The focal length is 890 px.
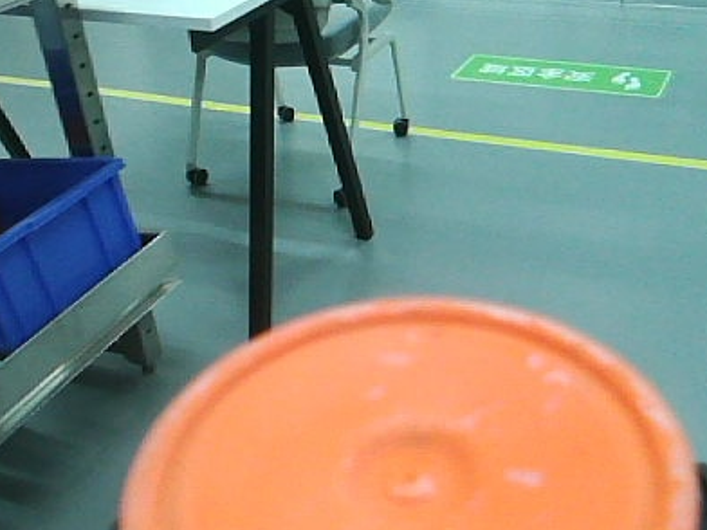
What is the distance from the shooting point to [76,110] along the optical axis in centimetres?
153.8

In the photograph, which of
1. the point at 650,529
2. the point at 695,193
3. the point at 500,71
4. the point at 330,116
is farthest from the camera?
the point at 500,71

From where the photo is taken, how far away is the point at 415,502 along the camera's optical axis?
7.6 cm

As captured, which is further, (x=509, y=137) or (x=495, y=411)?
(x=509, y=137)

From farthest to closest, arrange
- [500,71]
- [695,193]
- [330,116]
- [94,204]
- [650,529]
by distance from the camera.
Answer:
[500,71] → [695,193] → [330,116] → [94,204] → [650,529]

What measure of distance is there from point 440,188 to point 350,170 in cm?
45.8

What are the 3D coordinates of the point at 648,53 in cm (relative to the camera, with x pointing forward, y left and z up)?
(334.4, -111.9, 80.7)

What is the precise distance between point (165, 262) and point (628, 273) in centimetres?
106.4

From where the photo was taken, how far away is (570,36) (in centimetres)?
360.2

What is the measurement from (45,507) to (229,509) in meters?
1.611

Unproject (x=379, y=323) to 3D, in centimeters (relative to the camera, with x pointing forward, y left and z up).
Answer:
(9.2, -0.3, -0.6)

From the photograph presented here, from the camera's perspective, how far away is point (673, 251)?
6.857ft

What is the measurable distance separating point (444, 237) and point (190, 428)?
85.85 inches

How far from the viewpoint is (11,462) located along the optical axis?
1665mm

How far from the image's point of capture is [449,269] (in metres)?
2.110

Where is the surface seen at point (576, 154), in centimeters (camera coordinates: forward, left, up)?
(261.5, -66.0, 33.0)

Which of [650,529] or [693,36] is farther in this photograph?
[693,36]

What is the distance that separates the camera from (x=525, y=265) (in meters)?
2.090

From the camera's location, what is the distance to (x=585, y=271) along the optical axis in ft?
6.733

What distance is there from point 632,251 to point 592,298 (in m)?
0.236

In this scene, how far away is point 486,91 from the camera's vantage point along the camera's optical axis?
3128 millimetres

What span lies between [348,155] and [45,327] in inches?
36.40
